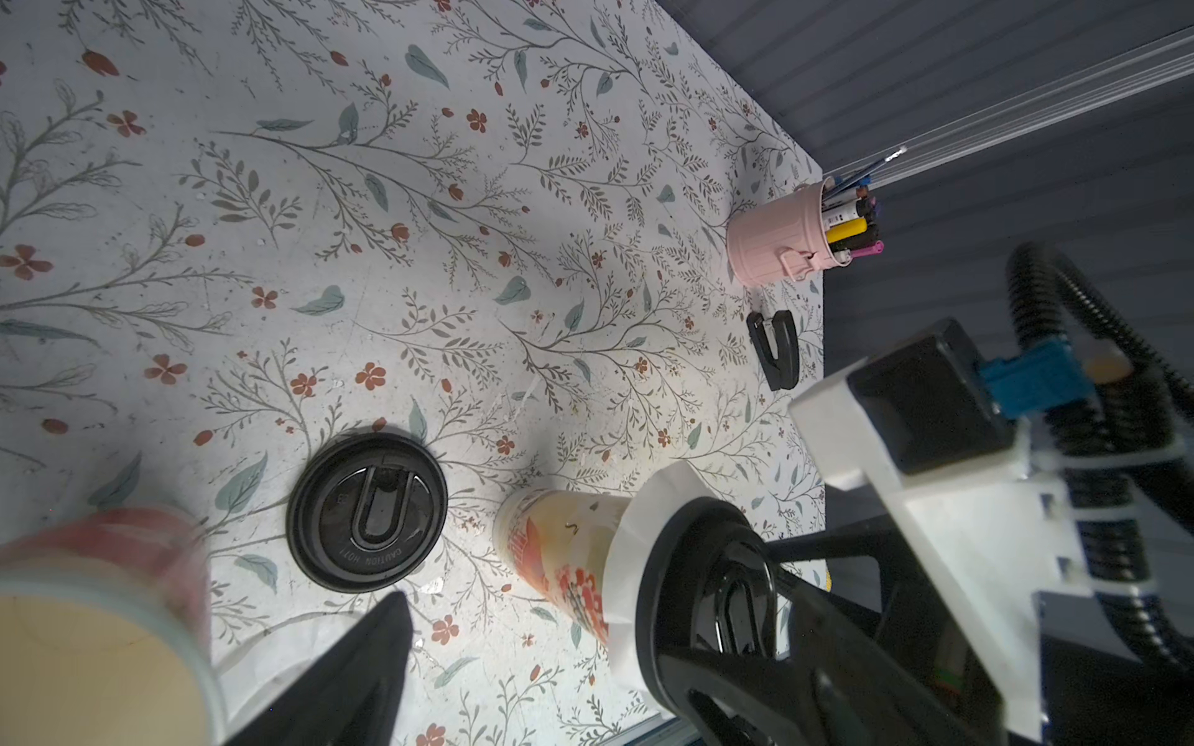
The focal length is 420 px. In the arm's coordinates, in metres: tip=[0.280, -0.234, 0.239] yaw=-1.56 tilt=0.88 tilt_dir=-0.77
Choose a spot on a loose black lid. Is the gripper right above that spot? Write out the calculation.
Loose black lid: at (366, 510)
Spot straight below the gripper: (375, 497)
Offset right in the picture ~ -0.003 m
Offset up in the picture ~ -0.007 m
Picture right, in the arm's axes = (cos(yaw), sin(yaw)) = (cos(-1.56), sin(-1.56)) = (0.011, -1.000)
Picture up, in the arm's axes = (-sin(yaw), cos(yaw)) = (1.000, 0.011)
Move = offset right * picture right + offset up * picture up = -0.003 * (0.011, -1.000) + (-0.007) * (1.000, 0.011) = (-0.007, 0.003) m
Target = tip + move = (0.280, -0.234) + (-0.007, 0.003) = (0.273, -0.231) m
Distance to move = sqrt((-0.007)**2 + 0.003**2) = 0.008 m
Lined up (within 0.02 m)? 0.008 < 0.02, so yes
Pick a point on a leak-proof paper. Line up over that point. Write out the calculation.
Leak-proof paper: at (629, 567)
Spot straight below the gripper: (375, 497)
Offset right in the picture ~ 0.063 m
Offset up in the picture ~ -0.017 m
Picture right, in the arm's axes = (cos(yaw), sin(yaw)) = (cos(-1.56), sin(-1.56)) = (0.011, -1.000)
Picture up, in the arm's axes = (-sin(yaw), cos(yaw)) = (1.000, 0.011)
Move = offset right * picture right + offset up * picture up = 0.063 * (0.011, -1.000) + (-0.017) * (1.000, 0.011) = (-0.016, -0.063) m
Target = tip + move = (0.280, -0.234) + (-0.016, -0.063) = (0.264, -0.297) m
Distance to move = sqrt((-0.016)**2 + (-0.063)**2) = 0.065 m
Lined up before moving (within 0.02 m)? 0.065 >= 0.02, so no
